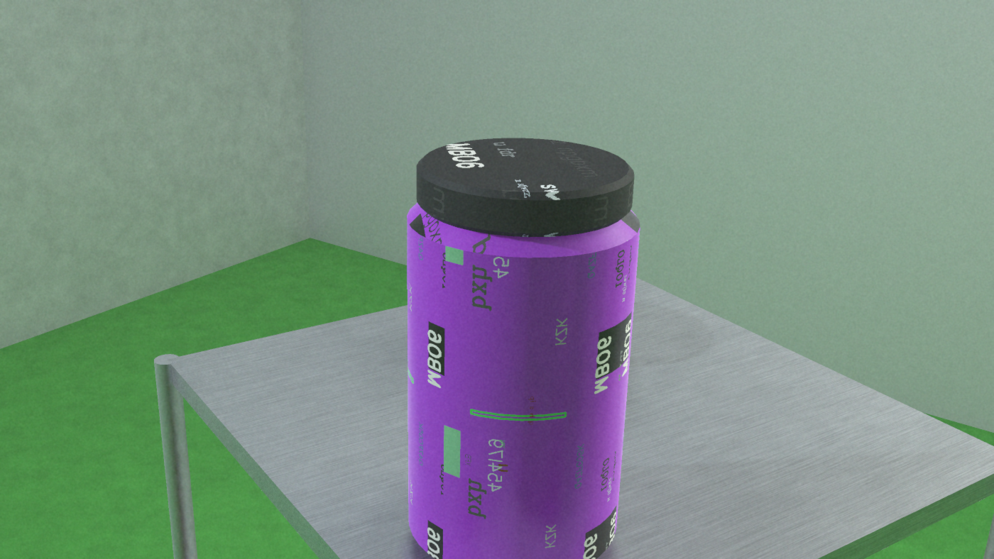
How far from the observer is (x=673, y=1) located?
318.1 centimetres

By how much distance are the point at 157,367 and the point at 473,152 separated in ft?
0.85

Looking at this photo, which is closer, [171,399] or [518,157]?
[518,157]

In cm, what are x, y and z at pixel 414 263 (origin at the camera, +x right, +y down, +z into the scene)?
(-2.8, -0.5, 36.4)

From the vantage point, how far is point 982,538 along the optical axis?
99.05 inches

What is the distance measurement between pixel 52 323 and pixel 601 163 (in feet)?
11.30

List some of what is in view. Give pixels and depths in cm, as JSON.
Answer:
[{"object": "jar", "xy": [518, 347], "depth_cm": 34.9}]

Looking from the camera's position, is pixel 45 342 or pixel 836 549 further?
pixel 45 342

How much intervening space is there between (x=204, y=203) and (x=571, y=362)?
370.6cm

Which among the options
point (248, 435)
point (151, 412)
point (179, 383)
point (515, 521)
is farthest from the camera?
point (151, 412)

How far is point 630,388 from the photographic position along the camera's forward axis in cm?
54.0

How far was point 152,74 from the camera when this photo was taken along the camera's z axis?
3569 mm

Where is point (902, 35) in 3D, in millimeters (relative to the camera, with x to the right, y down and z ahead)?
(1081, -650, 2836)

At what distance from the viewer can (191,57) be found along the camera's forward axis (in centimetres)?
368.5

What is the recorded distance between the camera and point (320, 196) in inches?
168.74

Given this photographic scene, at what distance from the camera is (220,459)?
2759 millimetres

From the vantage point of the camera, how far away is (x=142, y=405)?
9.902ft

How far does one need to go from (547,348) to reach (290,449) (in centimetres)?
17.4
